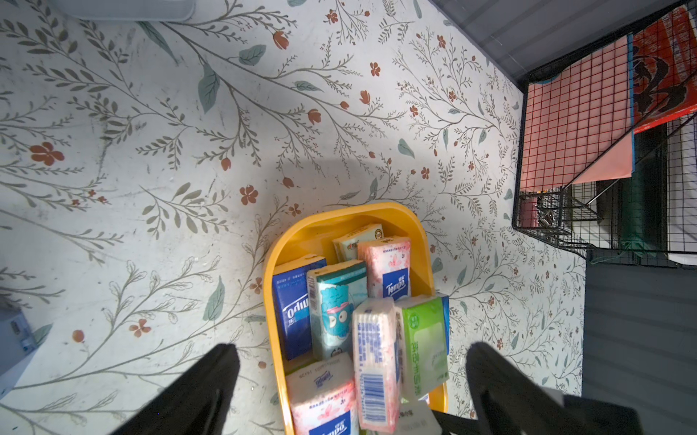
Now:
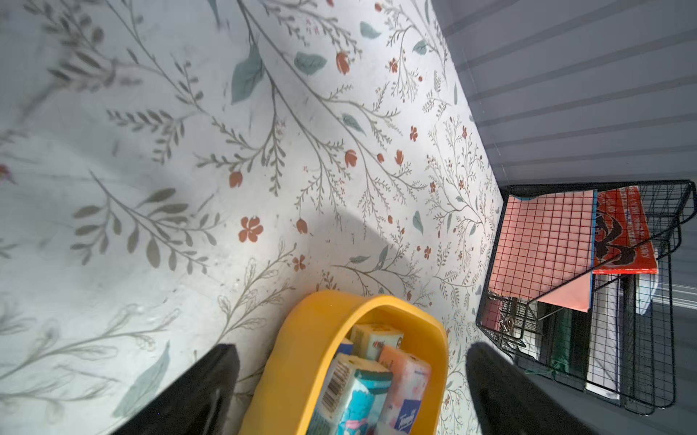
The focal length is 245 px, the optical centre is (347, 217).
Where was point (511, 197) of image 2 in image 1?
[531, 85]
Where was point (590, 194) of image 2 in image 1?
[624, 41]
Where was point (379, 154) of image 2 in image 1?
[342, 102]
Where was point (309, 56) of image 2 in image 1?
[250, 49]
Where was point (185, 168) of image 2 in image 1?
[191, 167]
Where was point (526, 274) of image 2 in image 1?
[558, 161]
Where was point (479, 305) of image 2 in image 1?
[513, 209]
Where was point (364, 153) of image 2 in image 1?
[326, 107]
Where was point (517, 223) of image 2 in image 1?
[541, 110]
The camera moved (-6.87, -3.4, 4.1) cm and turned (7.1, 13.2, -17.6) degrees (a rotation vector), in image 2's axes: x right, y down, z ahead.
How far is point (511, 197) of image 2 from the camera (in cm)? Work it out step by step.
In image 1: (531, 85)
Lens distortion: small, but non-square pixels can throw off triangulation
Depth ~ 52.4 cm
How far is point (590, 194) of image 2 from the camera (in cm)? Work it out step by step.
In image 1: (624, 41)
Lens distortion: small, but non-square pixels can throw off triangulation
Depth ~ 43.8 cm
